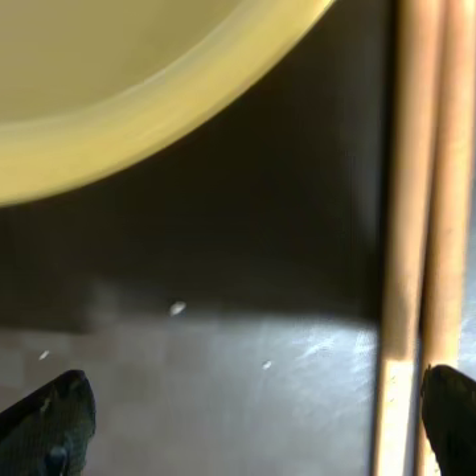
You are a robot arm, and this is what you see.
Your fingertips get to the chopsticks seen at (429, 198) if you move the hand 41mm right, 37mm up and 22mm forward.
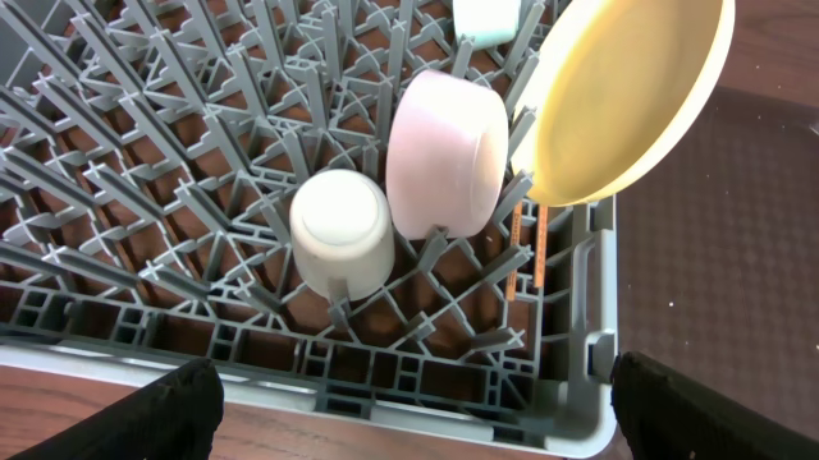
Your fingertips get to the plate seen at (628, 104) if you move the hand 146mm right, 26mm up and 217mm forward.
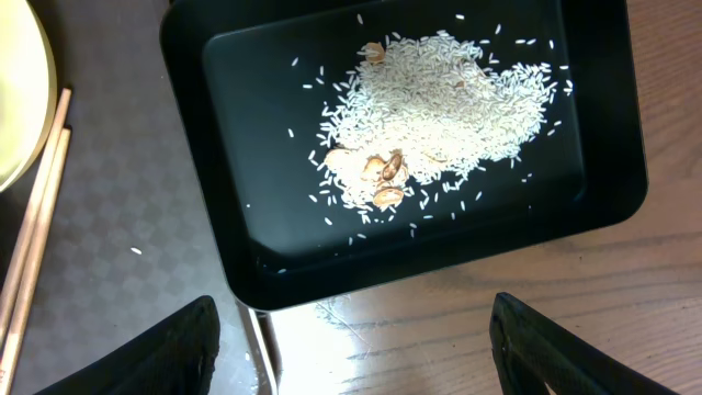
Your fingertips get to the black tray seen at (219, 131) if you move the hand 86mm left, 12mm up and 161mm forward.
